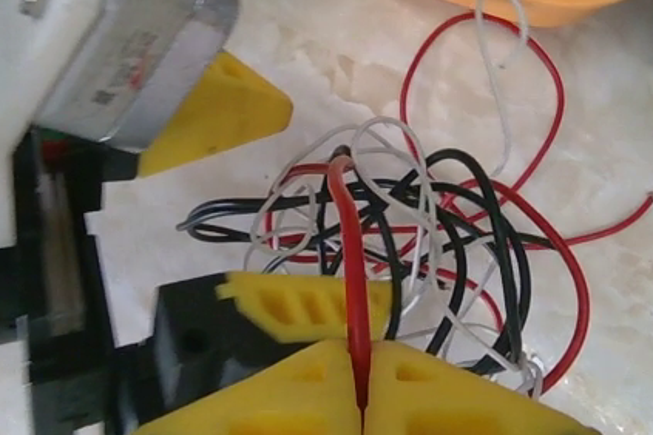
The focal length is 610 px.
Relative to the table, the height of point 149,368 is seventeen centimetres.
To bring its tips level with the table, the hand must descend twenty-one centimetres.
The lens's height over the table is thirty-one centimetres.
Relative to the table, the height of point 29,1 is twenty-one centimetres.
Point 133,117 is eighteen centimetres above the table.
